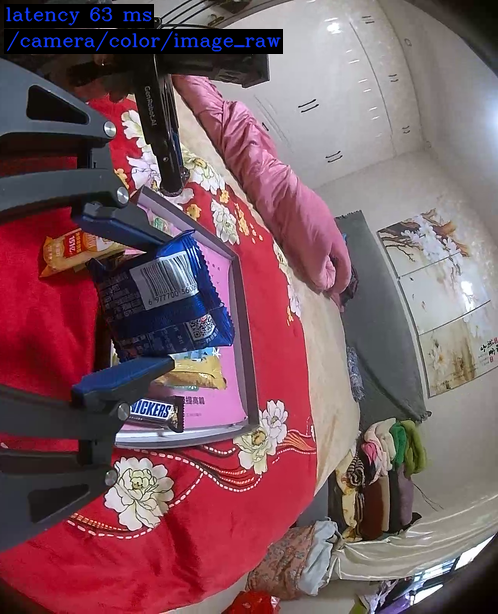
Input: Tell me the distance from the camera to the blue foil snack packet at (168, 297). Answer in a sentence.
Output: The distance from the camera to the blue foil snack packet at (168, 297) is 10.5cm.
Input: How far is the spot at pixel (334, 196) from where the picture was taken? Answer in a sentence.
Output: The depth of the spot at pixel (334, 196) is 247.0cm.
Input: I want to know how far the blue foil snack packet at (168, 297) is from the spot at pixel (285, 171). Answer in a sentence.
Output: The actual distance between the blue foil snack packet at (168, 297) and the spot at pixel (285, 171) is close to 85.9cm.
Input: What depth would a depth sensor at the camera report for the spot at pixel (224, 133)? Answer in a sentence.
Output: From the lens, the spot at pixel (224, 133) is about 67.6cm away.
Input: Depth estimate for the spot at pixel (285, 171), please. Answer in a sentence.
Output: The z-distance from the camera to the spot at pixel (285, 171) is 76.5cm.
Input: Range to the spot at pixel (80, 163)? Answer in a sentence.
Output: The spot at pixel (80, 163) appears at a camera distance of 6.0cm.
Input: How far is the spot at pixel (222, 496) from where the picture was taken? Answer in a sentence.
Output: Relative to the camera, the spot at pixel (222, 496) sits at a depth of 21.8cm.
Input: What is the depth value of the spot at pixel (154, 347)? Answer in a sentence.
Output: Judging by eye, the spot at pixel (154, 347) is 11.2cm from the camera.
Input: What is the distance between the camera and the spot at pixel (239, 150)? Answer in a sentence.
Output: The distance between the camera and the spot at pixel (239, 150) comes out to 69.8cm.
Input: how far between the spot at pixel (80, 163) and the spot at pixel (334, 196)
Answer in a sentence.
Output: Between the spot at pixel (80, 163) and the spot at pixel (334, 196), the distance is 304.1cm.
